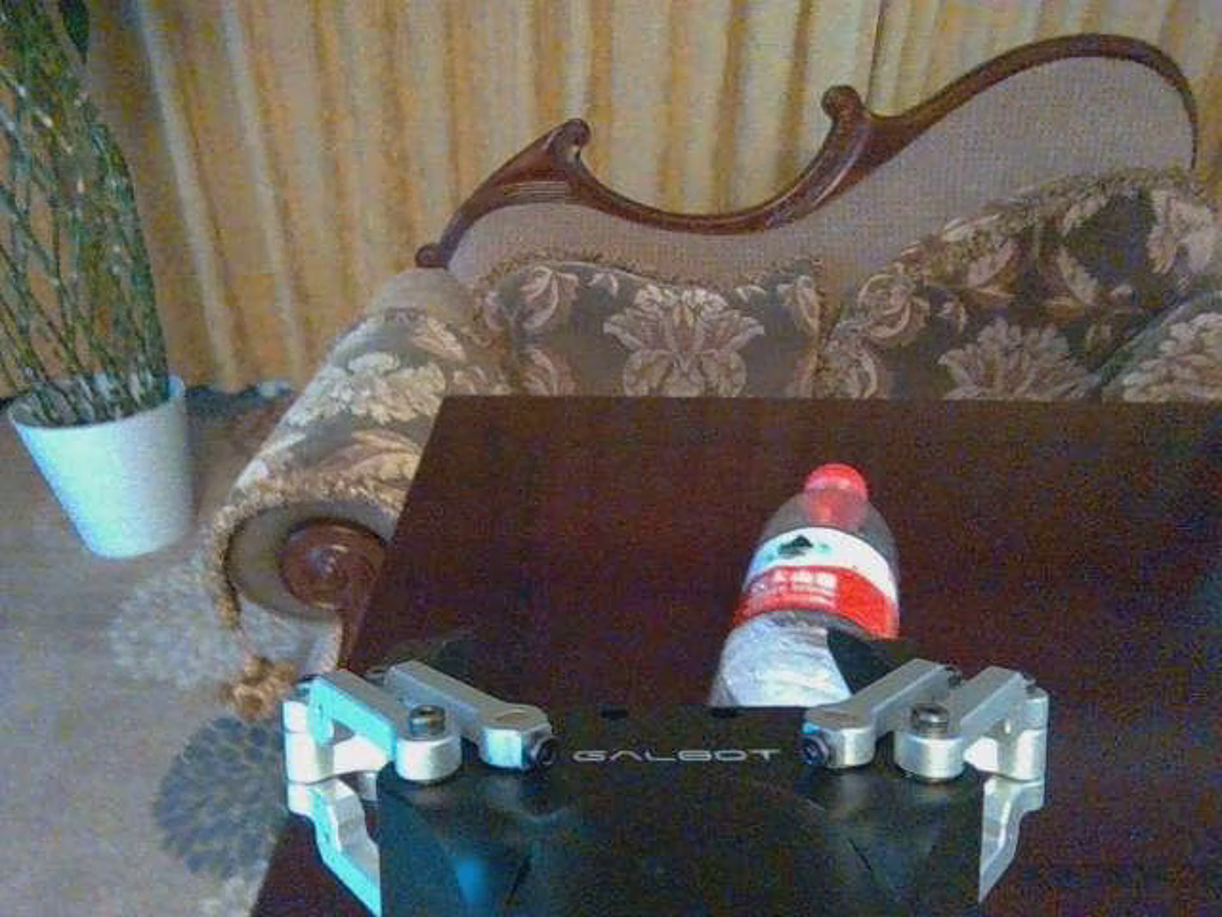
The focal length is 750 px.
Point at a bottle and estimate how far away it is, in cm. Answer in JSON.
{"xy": [821, 572], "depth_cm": 29.3}
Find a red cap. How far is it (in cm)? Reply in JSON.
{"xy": [829, 476], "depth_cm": 38.0}
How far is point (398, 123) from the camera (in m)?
2.025
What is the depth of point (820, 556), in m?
0.302
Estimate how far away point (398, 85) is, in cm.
197.5
